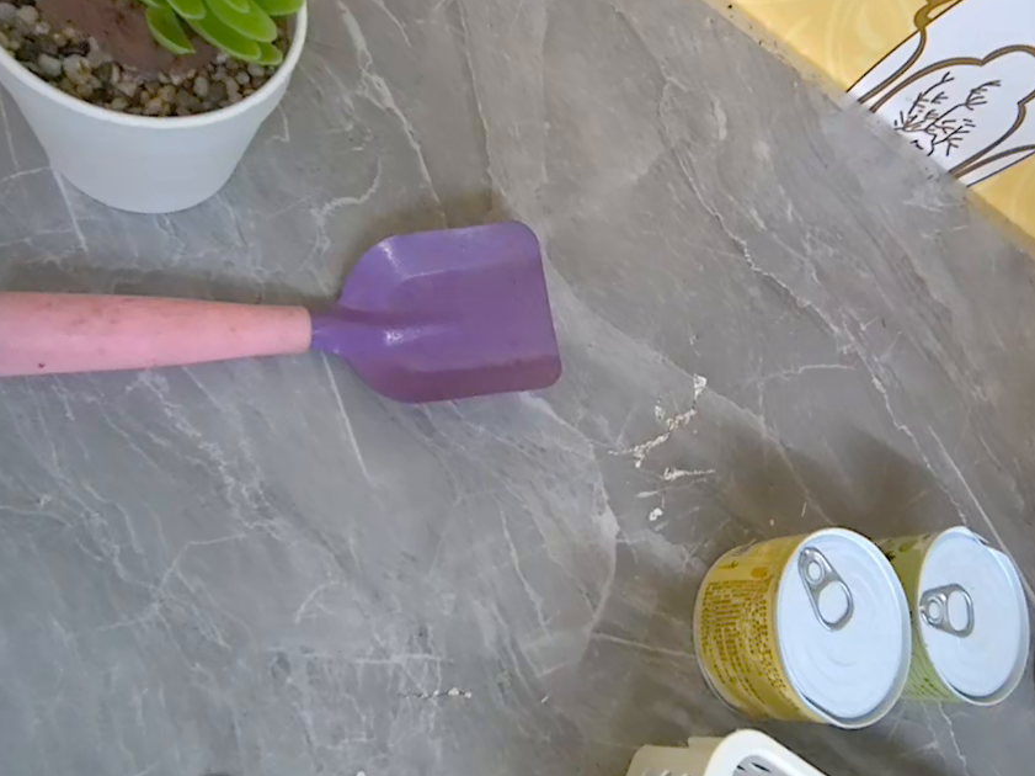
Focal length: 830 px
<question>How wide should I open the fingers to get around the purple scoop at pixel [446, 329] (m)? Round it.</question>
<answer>0.07 m</answer>
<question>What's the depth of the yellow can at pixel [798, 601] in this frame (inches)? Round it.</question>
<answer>13 in</answer>
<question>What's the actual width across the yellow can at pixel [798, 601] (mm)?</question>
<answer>94 mm</answer>
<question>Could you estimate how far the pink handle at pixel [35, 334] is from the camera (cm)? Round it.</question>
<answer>26 cm</answer>
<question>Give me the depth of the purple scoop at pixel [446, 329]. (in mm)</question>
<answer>346 mm</answer>
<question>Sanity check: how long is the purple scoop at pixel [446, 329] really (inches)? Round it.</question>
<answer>4 in</answer>
